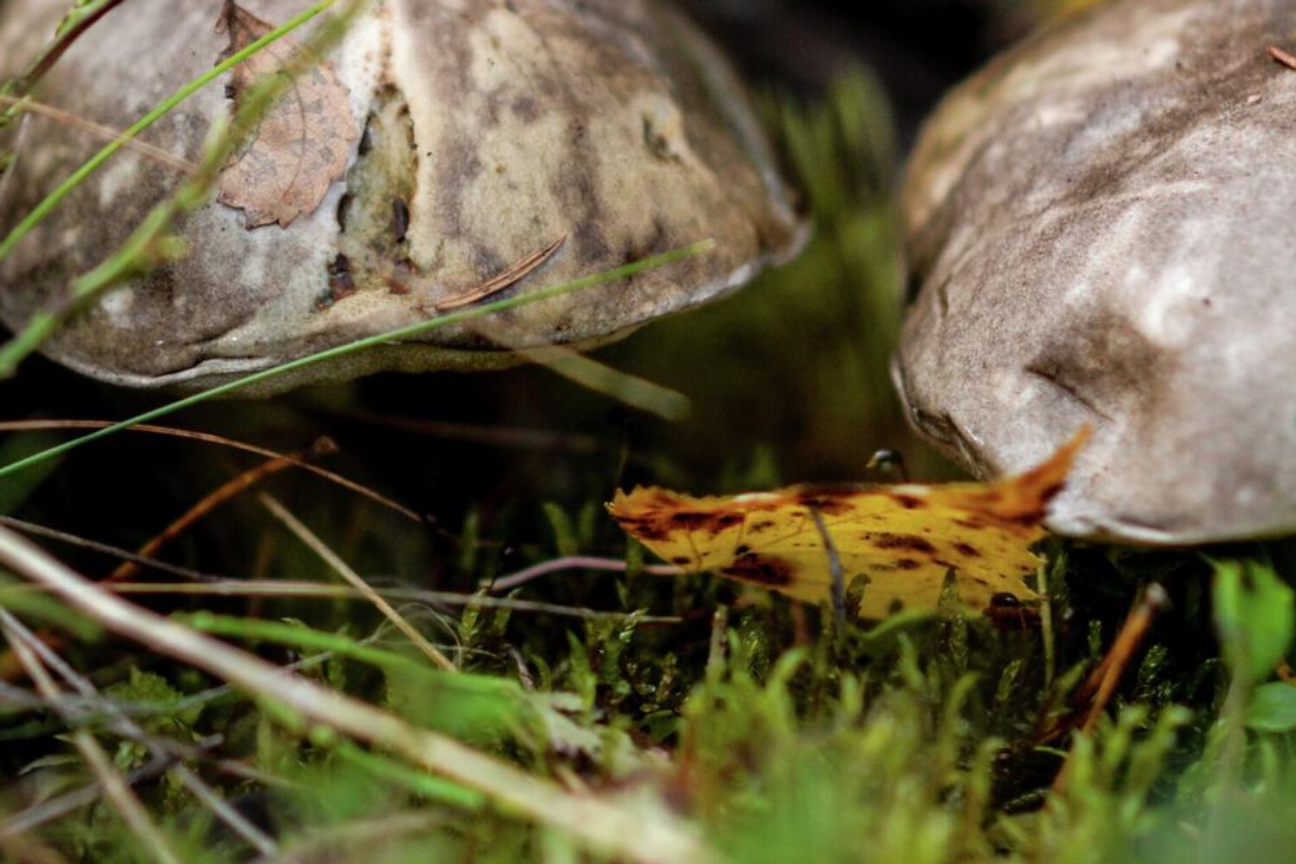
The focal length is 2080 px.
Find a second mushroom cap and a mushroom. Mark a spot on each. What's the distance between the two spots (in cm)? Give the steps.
Second mushroom cap: pixel (1277, 251), depth ≈ 18.0 cm
Mushroom: pixel (384, 132), depth ≈ 19.9 cm
Gap across the image ≈ 8.1 cm
Depth gap = 19.9 - 18.0 = 1.9 cm
Straight-line distance = √(gap across the image² + depth gap²) = √(8.1² + 1.9²) = 8.3 cm
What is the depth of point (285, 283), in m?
0.193
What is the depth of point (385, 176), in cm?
19.8
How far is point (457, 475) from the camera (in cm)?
23.3
